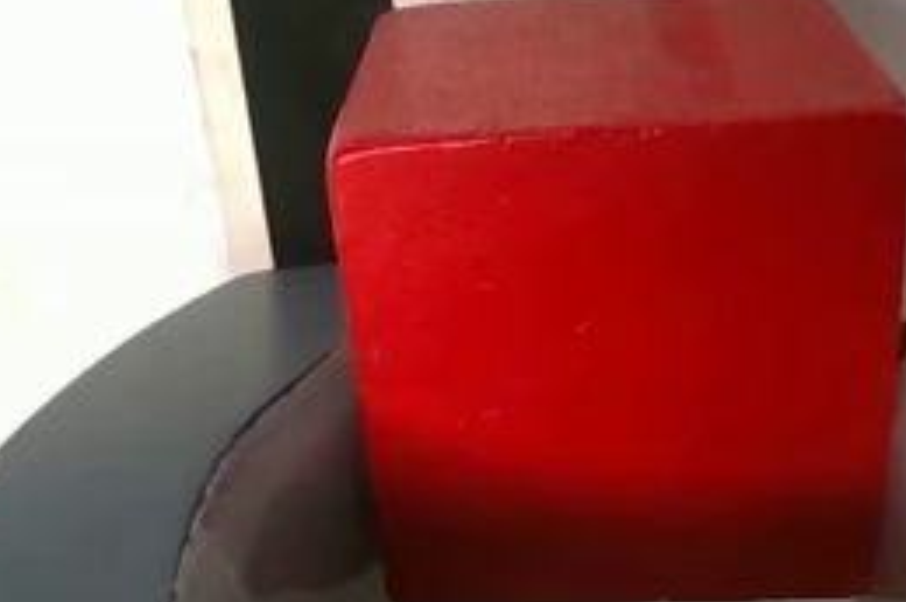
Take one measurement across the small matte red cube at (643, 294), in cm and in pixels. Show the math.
True span ≈ 3.9 cm
Endpoints: (347, 303), (900, 287)
Apparent span = √((900 − 347)² + (303 − 287)²) = 553 px
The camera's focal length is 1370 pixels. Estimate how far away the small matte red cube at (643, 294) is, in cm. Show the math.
Distance from the camera = focal length × true span / apparent span = 1370 × 3.9 / 553 = 9.7 cm
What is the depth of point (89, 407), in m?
0.11
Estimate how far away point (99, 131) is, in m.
0.16
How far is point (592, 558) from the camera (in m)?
0.11
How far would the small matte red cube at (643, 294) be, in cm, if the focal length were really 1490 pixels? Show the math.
Distance from the camera = focal length × true span / apparent span = 1490 × 3.9 / 553 = 10.5 cm
